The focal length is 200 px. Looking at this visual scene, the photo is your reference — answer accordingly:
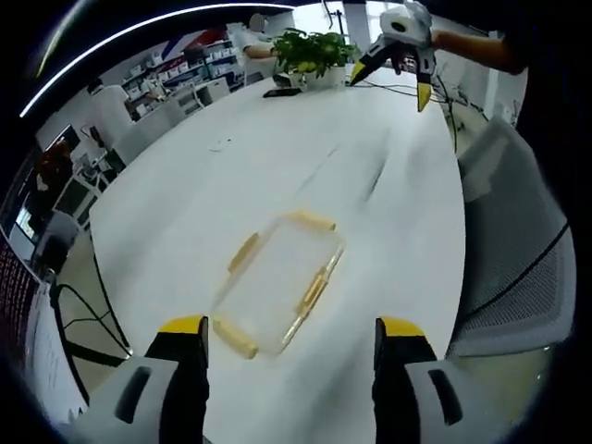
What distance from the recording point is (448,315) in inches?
6.45

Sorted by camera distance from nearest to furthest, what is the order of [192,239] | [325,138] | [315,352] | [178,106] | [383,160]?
[315,352] → [192,239] → [383,160] → [325,138] → [178,106]

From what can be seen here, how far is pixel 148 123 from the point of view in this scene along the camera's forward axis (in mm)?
701

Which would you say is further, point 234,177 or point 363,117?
point 363,117

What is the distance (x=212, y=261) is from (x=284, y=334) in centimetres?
14.7

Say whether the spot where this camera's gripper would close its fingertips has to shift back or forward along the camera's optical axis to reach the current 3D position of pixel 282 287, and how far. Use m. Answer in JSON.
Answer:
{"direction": "forward", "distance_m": 0.102}

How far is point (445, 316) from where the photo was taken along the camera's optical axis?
0.16 metres

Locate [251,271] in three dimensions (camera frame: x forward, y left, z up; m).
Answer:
(0.246, 0.054, -0.055)

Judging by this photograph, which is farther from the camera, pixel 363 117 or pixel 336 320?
pixel 363 117

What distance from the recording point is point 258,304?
0.22m

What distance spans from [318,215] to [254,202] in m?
0.11

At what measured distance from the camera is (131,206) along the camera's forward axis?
0.41 metres

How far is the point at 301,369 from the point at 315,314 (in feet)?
0.21

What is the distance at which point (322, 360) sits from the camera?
0.17 m

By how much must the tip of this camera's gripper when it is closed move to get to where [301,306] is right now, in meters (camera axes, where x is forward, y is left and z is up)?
(0.057, -0.011, -0.026)

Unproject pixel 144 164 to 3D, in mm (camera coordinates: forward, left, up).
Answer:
(585, 593, 259)

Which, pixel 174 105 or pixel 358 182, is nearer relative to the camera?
pixel 358 182

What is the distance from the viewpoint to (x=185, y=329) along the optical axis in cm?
8.3

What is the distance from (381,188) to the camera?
0.976ft

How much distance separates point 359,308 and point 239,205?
9.60 inches

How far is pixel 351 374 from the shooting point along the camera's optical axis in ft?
0.51

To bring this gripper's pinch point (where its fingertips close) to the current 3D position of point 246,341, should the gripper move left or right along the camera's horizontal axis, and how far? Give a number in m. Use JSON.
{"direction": "left", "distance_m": 0.049}

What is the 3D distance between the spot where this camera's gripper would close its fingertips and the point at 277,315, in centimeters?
9.7

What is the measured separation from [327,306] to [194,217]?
272 millimetres

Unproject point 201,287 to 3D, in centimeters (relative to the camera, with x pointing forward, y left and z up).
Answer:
(24.2, 12.7, -8.1)

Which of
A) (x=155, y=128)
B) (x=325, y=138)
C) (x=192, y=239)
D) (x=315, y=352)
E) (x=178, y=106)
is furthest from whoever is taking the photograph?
(x=178, y=106)

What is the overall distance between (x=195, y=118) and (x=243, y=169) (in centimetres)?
68.8
